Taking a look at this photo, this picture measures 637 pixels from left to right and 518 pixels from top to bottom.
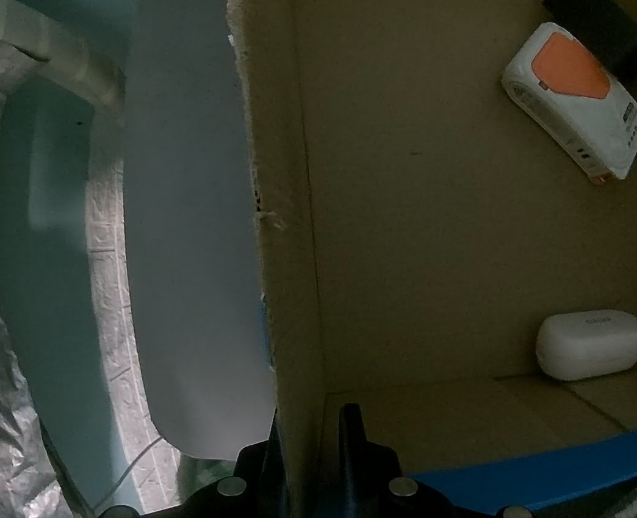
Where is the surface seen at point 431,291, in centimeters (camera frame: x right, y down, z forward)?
(5.5, 1.5, 17.6)

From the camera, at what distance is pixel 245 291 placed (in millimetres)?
184

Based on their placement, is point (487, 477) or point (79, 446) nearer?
point (487, 477)

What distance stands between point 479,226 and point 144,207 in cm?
17.5

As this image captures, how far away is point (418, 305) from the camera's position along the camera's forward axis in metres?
0.176

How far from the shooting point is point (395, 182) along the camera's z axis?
0.578 ft

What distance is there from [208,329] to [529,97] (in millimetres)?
207

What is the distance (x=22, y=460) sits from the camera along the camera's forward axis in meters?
0.187

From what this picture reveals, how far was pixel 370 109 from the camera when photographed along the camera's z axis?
177mm

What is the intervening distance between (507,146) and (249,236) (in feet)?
0.464

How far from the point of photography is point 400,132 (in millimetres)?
176

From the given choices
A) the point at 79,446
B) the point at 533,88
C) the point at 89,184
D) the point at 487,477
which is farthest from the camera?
the point at 89,184

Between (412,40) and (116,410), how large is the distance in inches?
22.81

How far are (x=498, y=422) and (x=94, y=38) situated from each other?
19.35 inches

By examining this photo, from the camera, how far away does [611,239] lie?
0.541 ft

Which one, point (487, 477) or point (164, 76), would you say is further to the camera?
point (164, 76)

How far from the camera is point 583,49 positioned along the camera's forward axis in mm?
148

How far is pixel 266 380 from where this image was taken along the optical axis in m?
0.184

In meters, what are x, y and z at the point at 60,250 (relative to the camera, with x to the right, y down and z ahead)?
(-0.329, -0.024, 0.397)

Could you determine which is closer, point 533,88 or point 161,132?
point 533,88

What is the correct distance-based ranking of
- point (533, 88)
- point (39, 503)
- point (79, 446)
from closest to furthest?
point (533, 88)
point (39, 503)
point (79, 446)

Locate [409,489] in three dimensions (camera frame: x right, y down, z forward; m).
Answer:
(0.021, 0.050, 0.069)

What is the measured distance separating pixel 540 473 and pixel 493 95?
0.177 meters
